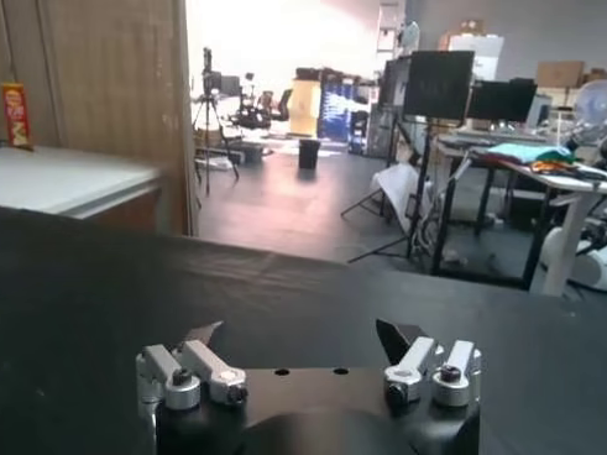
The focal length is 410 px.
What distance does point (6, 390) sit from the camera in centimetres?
33.9

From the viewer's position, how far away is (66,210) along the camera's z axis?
2.755 ft

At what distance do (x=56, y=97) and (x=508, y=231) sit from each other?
10.653 feet

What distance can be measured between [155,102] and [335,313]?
1183 mm

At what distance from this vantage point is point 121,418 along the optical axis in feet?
1.06

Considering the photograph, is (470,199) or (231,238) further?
(470,199)

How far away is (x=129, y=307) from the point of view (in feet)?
1.56

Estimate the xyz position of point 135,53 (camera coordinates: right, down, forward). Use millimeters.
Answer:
(-568, -586, 1349)

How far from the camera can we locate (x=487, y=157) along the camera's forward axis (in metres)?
1.84

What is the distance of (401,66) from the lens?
9.231ft

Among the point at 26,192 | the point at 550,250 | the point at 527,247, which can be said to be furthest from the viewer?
the point at 527,247

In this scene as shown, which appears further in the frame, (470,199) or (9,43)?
(470,199)

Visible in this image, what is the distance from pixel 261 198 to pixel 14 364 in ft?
11.69

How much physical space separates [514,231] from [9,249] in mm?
3525

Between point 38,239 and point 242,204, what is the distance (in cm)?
302.6

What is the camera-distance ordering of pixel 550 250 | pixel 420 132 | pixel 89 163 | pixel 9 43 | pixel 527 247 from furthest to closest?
pixel 420 132 → pixel 527 247 → pixel 550 250 → pixel 9 43 → pixel 89 163

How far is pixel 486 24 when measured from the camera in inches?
249.14

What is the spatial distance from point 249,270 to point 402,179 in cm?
294.7

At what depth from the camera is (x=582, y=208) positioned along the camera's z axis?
1.46m

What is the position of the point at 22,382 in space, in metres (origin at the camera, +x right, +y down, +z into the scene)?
(-0.253, 0.140, 0.348)

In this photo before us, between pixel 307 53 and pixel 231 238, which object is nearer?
pixel 231 238

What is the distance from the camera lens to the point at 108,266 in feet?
1.86

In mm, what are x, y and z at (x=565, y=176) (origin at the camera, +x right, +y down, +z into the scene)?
(924, -181, 1478)
